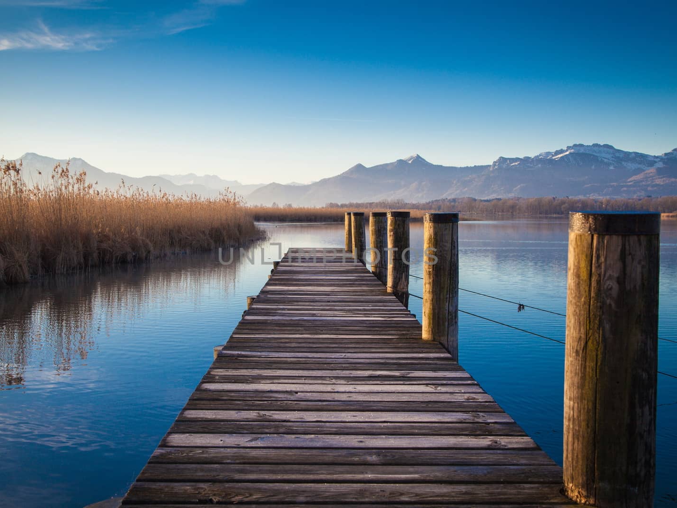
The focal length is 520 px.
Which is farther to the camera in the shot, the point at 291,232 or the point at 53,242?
the point at 291,232

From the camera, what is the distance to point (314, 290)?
6.34m

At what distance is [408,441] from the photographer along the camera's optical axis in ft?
6.91

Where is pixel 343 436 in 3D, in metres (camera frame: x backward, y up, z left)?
(-2.15, -0.75, -0.02)

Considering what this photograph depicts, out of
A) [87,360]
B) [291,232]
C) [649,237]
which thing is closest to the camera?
[649,237]

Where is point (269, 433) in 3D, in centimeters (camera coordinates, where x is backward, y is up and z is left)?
(-215, -75, 28)

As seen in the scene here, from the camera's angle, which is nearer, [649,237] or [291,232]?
[649,237]

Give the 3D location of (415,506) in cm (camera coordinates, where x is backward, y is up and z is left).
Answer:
(-167, -81, -25)

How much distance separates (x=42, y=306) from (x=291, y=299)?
387 cm

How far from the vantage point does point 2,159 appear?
30.4ft

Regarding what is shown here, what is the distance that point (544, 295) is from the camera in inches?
370

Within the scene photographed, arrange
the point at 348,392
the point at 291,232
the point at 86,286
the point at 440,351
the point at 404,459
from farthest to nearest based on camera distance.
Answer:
the point at 291,232 → the point at 86,286 → the point at 440,351 → the point at 348,392 → the point at 404,459

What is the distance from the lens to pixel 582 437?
1.68 meters

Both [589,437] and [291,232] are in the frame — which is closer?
[589,437]

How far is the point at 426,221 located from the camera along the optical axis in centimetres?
385

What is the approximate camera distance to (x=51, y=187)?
10.4m

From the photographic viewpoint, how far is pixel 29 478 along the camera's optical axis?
2764mm

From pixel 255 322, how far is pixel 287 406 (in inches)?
81.3

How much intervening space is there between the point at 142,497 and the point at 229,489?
11.1 inches

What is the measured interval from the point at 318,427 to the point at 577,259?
49.3 inches

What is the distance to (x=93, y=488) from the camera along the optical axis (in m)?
2.74

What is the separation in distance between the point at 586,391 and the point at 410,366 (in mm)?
1575

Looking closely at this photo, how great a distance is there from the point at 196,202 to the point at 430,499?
16.9 metres
